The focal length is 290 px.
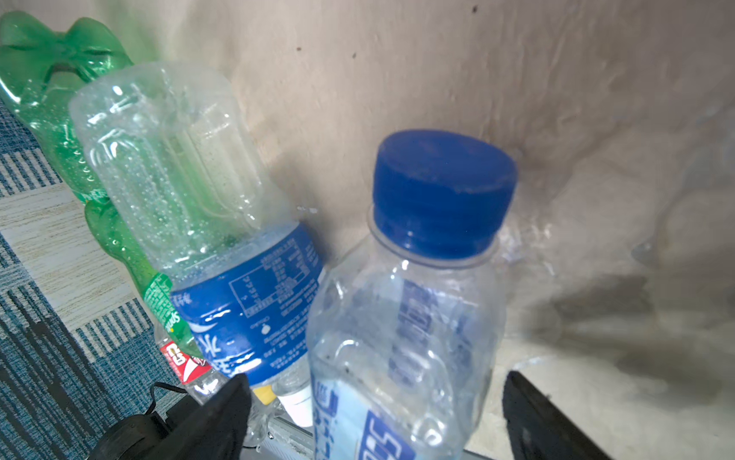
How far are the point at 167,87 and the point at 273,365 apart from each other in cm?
10.9

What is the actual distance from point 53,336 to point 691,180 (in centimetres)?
84.3

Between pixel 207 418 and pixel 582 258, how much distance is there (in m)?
0.111

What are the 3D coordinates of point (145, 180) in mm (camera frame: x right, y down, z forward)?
(-81, -17, 107)

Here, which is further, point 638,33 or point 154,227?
point 154,227

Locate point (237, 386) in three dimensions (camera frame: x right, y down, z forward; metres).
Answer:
(-0.039, 0.044, 0.089)

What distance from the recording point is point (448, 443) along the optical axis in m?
0.075

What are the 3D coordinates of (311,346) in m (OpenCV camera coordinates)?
(-0.017, 0.033, 0.090)

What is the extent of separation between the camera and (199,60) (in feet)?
0.494

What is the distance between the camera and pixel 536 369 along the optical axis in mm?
109

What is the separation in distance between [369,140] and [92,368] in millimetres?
774

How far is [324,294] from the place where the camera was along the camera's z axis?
0.085 meters

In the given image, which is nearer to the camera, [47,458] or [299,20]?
[299,20]

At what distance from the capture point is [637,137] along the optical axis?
6.6cm

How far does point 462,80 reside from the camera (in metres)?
0.082

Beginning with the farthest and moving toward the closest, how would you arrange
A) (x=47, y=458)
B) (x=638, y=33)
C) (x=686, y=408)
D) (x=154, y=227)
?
1. (x=47, y=458)
2. (x=154, y=227)
3. (x=686, y=408)
4. (x=638, y=33)

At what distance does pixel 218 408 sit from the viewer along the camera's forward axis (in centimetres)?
7.9

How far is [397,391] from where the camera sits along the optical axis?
7.5 centimetres

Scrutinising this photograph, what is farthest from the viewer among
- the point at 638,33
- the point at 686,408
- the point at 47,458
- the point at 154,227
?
the point at 47,458

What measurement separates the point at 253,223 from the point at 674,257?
0.448ft

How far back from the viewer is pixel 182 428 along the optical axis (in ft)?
0.238

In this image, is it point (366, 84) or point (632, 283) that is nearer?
point (632, 283)

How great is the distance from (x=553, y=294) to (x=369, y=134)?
82 millimetres
